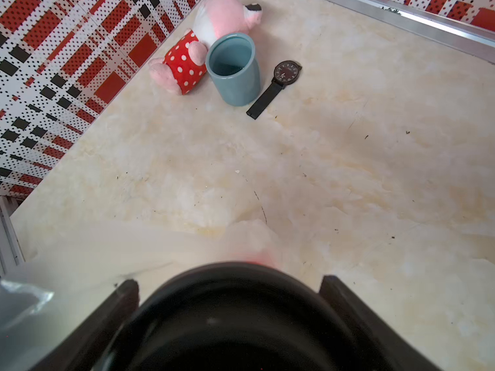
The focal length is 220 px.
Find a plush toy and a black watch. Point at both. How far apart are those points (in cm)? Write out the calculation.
Plush toy: at (224, 17), depth ≈ 33.6 cm
Black watch: at (288, 69), depth ≈ 36.3 cm
Gap across the image ≈ 12.2 cm
Depth gap = 36.3 - 33.6 = 2.7 cm
Distance = √(gap across the image² + depth gap²) = √(12.2² + 2.7²) = 12.5 cm
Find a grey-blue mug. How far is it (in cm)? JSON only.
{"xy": [231, 58], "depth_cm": 35.4}
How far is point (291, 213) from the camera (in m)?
0.304
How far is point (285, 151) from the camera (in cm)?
33.2
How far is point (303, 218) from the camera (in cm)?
29.8
